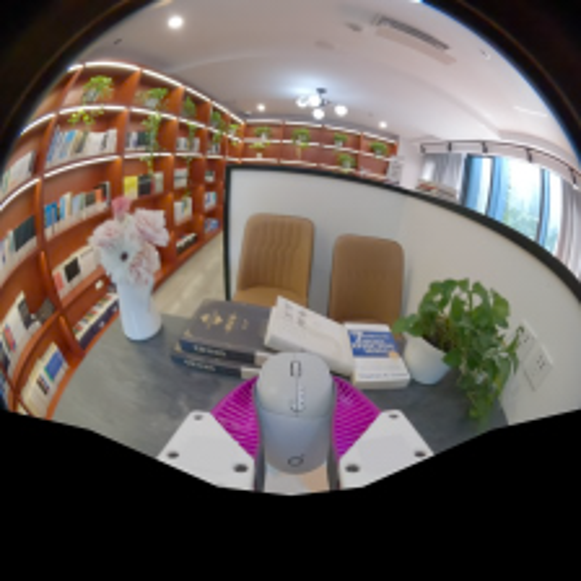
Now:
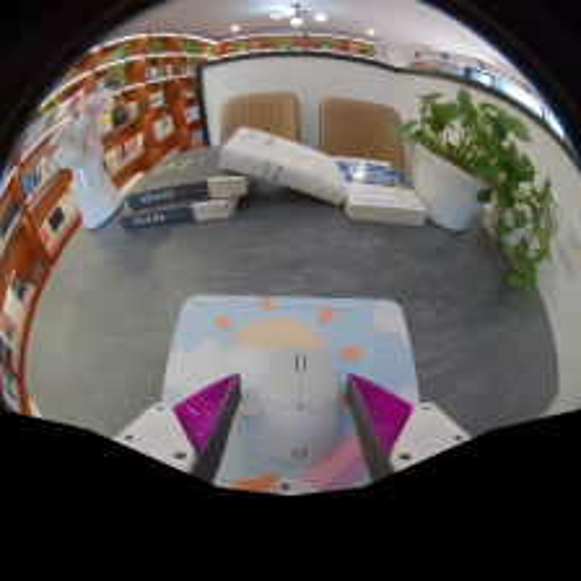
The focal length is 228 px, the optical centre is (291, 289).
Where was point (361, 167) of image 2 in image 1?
[366, 336]
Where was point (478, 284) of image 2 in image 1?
[440, 424]
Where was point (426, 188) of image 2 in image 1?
[413, 356]
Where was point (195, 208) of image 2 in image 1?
[243, 371]
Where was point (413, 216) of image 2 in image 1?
[399, 382]
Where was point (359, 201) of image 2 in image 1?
[361, 377]
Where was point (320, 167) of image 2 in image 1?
[336, 345]
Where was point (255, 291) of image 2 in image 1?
hidden
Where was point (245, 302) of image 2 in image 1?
hidden
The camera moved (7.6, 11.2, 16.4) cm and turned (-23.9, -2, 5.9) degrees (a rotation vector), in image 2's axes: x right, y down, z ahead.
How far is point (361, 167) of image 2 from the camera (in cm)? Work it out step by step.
In image 1: (366, 336)
Lens distortion: too large to triangulate
Estimated depth ≈ 40.6 cm
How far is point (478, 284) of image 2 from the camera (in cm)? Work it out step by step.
In image 1: (440, 424)
Lens distortion: too large to triangulate
Estimated depth ≈ 26.5 cm
